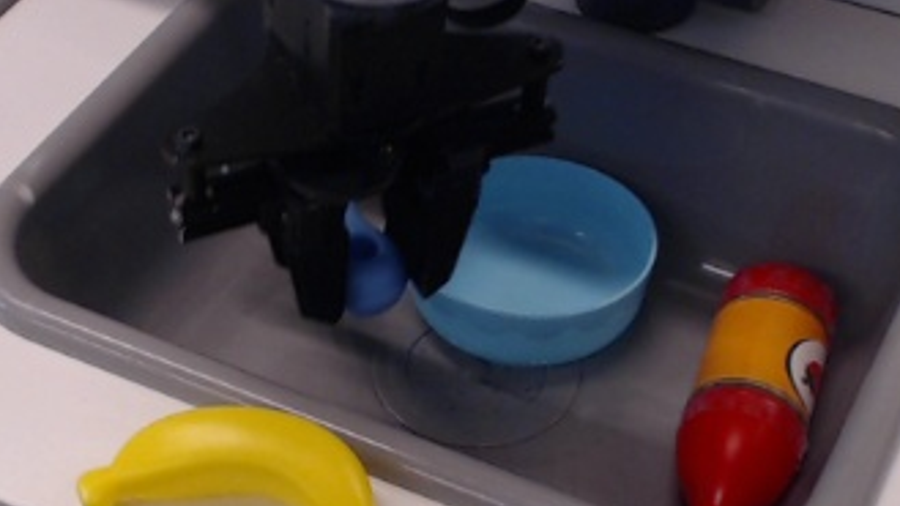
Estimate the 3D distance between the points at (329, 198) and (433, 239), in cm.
3.8
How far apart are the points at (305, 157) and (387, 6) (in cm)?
5.8
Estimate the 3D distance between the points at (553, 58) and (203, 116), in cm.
8.9
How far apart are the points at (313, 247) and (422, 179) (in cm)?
3.3
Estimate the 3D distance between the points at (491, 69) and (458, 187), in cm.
3.0
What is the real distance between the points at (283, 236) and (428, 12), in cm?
6.9
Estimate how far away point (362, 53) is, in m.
0.38
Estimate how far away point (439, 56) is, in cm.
38.6
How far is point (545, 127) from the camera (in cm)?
43.1
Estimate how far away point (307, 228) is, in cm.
40.7
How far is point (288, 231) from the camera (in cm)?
40.6
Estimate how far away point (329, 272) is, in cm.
42.3
